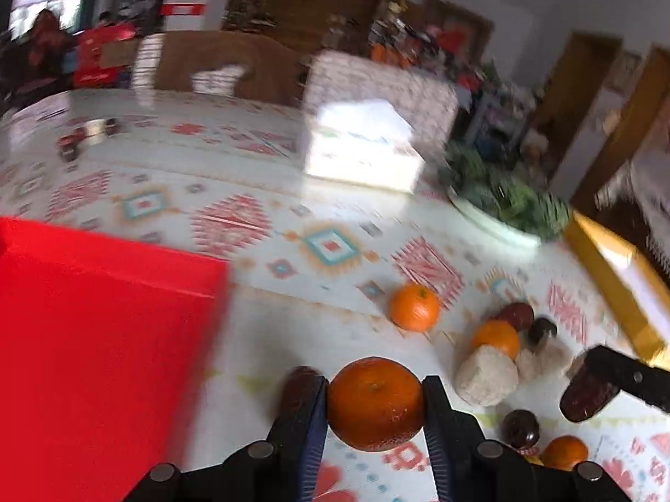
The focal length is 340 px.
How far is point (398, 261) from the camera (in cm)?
30.8
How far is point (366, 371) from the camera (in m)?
0.113
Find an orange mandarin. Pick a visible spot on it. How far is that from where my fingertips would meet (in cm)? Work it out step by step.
Where the fingertips would meet: pixel (375, 385), depth ≈ 13.1 cm
Orange mandarin: pixel (374, 403), depth ≈ 10.4 cm
Forward = object depth − fingertip depth = 10.4 − 13.1 = -2.7 cm
Right of the fingertips ≈ 0.0 cm
Down from the fingertips ≈ -0.1 cm
Distance = √(forward² + right² + down²) = √((-2.7)² + 0.0² + (-0.1)²) = 2.7 cm
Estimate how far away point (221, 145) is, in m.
0.376
